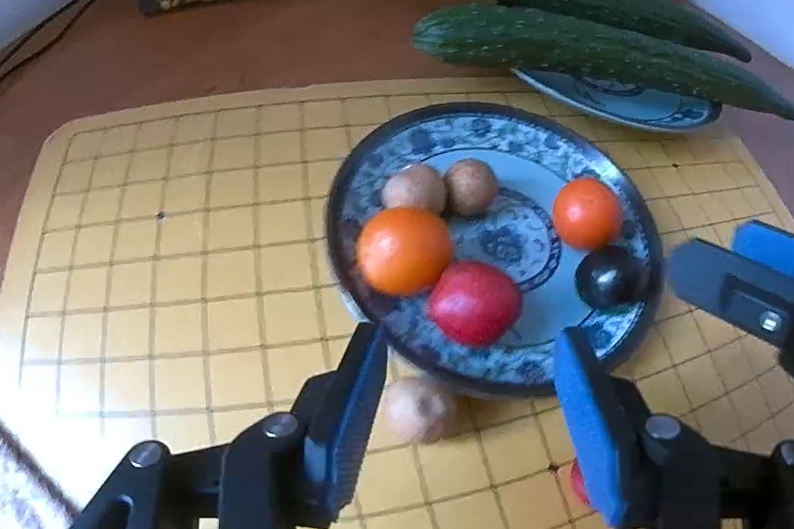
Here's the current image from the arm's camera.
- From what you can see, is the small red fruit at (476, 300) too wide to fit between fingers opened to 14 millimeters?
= yes
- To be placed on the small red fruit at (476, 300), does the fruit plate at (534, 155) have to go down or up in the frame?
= down
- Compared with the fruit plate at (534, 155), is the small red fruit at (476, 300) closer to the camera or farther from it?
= closer
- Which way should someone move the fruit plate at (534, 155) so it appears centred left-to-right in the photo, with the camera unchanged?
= left
